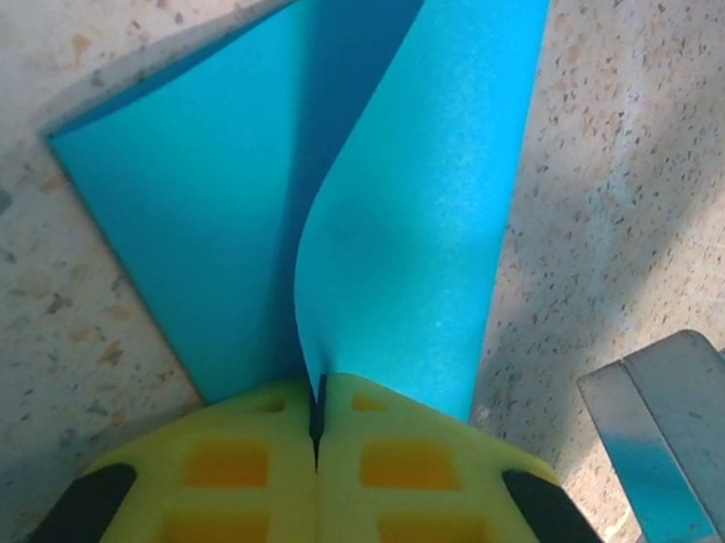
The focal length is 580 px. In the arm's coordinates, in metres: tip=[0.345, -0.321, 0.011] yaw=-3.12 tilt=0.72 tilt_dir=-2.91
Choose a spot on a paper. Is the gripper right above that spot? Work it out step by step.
Paper: at (370, 105)
Spot straight below the gripper: (309, 395)
Gap right in the image: about 0.005 m
Gap up in the image: about 0.049 m
Image right, in the arm's axes = (cos(yaw), sin(yaw)) = (cos(-3.12), sin(-3.12)) = (-1.000, -0.022)
Image up, in the arm's axes = (-sin(yaw), cos(yaw)) = (0.022, -1.000)
Move = gap right * image right + gap up * image up = 0.005 * (-1.000, -0.022) + 0.049 * (0.022, -1.000) = (-0.004, -0.049) m
Target = tip + move = (0.345, -0.321) + (-0.004, -0.049) = (0.341, -0.370) m
Distance to move = sqrt((-0.004)^2 + (-0.049)^2) = 0.049 m
Lined up (within 0.02 m)? 0.049 >= 0.02, so no
